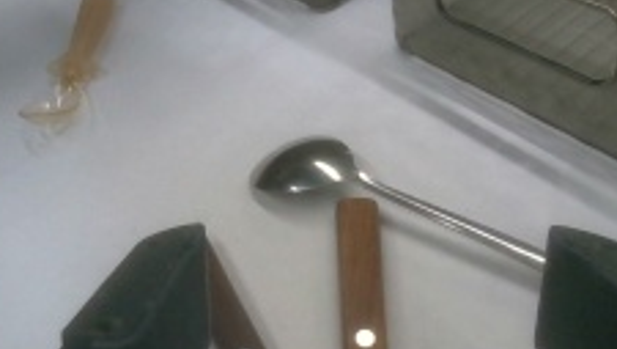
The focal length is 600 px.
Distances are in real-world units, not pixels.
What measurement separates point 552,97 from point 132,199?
18.1 cm

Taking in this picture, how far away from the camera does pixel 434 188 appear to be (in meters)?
0.240

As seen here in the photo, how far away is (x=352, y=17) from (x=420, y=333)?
19.4 centimetres

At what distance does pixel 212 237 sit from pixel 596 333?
17.8cm

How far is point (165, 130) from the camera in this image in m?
0.294

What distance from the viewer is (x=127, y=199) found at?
266 mm

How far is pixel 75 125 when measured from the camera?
310mm

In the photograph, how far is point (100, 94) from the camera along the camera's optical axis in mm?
324

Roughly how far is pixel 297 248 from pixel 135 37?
0.193 m

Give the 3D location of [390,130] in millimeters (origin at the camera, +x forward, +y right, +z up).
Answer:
(266, 36, 19)

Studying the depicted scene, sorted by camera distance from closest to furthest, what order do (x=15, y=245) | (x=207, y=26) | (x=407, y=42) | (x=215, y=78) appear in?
(x=15, y=245) < (x=407, y=42) < (x=215, y=78) < (x=207, y=26)

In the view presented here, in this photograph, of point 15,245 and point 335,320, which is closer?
point 335,320

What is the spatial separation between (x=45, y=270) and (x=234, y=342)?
0.099 meters

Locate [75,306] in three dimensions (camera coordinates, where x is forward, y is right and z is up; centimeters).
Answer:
(23.0, -9.1, -5.1)

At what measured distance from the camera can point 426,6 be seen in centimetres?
26.7

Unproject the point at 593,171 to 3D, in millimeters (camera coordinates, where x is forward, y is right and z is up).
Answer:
(230, 111, 1)

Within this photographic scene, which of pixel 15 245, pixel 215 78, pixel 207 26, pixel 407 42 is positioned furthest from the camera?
pixel 207 26

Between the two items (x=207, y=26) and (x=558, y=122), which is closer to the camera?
(x=558, y=122)

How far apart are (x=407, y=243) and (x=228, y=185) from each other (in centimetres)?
8.4

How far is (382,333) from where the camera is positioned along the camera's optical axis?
18.8 centimetres

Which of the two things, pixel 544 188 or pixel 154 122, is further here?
pixel 154 122

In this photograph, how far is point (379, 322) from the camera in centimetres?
19.0

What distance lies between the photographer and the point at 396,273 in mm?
214
